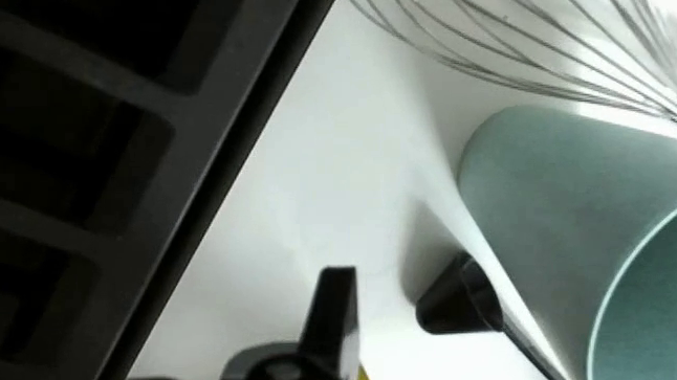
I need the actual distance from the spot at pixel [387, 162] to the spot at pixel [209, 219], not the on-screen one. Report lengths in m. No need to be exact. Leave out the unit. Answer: 0.07
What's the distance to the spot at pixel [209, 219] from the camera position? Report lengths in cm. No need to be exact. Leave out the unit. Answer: 28
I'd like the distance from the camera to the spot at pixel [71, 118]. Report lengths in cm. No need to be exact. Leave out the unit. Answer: 26
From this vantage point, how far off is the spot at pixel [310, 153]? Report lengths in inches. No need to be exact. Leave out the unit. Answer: 11
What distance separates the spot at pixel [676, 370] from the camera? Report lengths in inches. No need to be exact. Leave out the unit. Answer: 9
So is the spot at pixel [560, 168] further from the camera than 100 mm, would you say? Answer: yes
